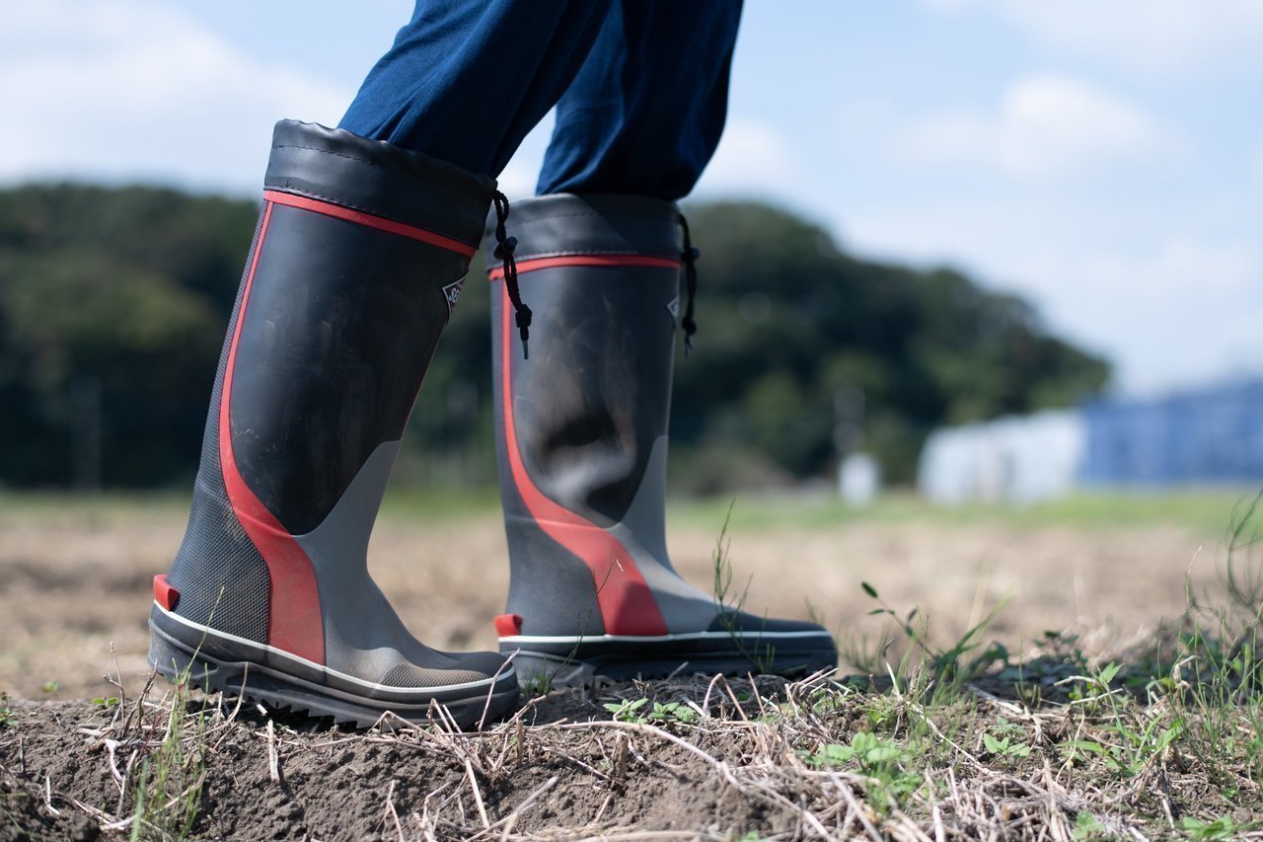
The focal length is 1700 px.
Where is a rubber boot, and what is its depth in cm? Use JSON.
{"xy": [321, 440], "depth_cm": 121.6}
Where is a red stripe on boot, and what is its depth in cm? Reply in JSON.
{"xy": [265, 529], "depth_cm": 121.8}
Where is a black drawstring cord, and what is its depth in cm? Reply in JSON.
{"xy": [510, 269], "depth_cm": 129.6}
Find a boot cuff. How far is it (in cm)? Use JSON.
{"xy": [378, 179], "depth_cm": 120.0}
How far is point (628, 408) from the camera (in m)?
1.42
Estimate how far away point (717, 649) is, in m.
1.40
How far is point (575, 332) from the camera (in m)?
1.40
